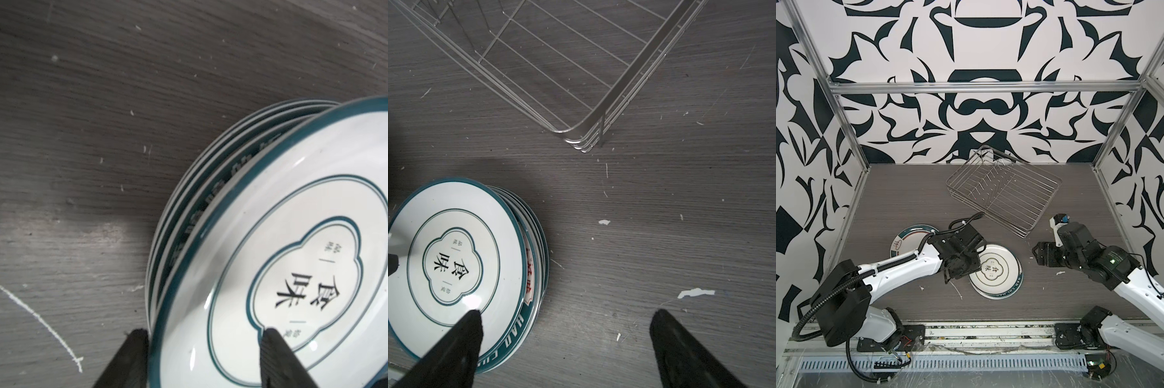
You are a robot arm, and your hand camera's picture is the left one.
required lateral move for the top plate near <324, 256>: right
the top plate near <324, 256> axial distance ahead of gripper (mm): 46
